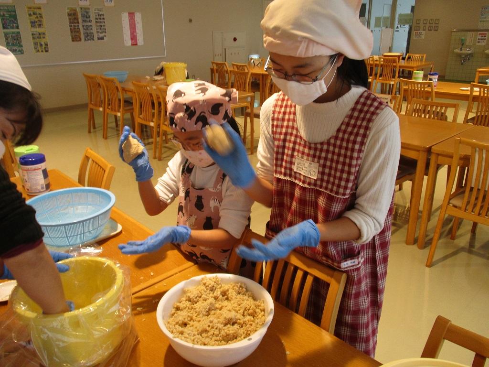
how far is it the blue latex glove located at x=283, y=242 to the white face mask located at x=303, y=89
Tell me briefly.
Estimated: 0.37 m.
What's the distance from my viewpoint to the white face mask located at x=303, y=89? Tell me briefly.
Close to 1.22 m.
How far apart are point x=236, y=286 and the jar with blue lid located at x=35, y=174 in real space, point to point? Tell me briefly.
Best guess: 0.94 m.
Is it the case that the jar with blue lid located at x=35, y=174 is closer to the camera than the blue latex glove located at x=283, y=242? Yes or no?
no
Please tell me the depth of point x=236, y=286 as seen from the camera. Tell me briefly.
Looks like 1.21 m.
